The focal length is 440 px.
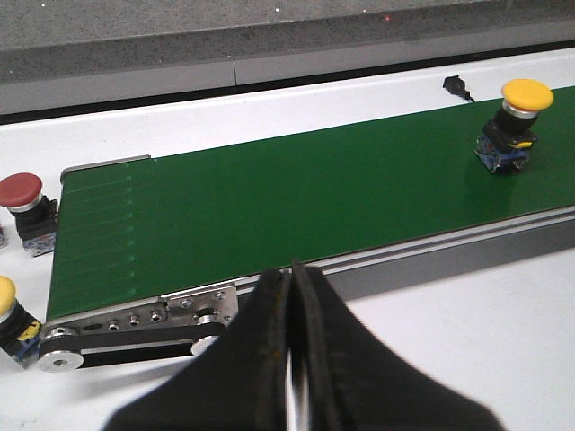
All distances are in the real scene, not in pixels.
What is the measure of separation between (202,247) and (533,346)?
0.900 ft

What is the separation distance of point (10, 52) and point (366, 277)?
0.46 m

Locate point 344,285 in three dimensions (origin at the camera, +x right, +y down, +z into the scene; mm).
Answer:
(47, 74, 365)

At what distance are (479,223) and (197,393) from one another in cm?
33.6

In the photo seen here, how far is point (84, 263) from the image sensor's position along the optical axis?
1.082 ft

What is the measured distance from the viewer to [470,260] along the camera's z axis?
391 millimetres

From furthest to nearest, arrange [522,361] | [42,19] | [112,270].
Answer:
1. [42,19]
2. [522,361]
3. [112,270]

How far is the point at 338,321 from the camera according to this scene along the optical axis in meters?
0.09

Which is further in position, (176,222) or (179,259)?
(176,222)

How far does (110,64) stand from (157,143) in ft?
0.36

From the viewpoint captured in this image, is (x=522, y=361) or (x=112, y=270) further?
(x=522, y=361)

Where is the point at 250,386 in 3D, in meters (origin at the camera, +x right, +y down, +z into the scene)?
(-0.006, 0.028, 0.065)

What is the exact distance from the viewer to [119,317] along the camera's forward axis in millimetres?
305

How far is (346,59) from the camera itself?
609 mm

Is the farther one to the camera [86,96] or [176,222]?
[86,96]

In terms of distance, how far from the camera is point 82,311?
0.30 metres

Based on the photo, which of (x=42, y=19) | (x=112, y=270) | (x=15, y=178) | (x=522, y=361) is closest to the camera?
(x=112, y=270)

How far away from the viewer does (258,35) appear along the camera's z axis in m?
0.54

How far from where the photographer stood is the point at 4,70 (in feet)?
1.67

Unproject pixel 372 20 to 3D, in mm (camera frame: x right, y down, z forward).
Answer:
(106, -221, 559)

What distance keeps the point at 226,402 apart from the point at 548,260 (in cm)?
43.2

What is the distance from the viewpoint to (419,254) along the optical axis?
0.36 meters

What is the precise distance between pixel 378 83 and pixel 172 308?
0.43 metres
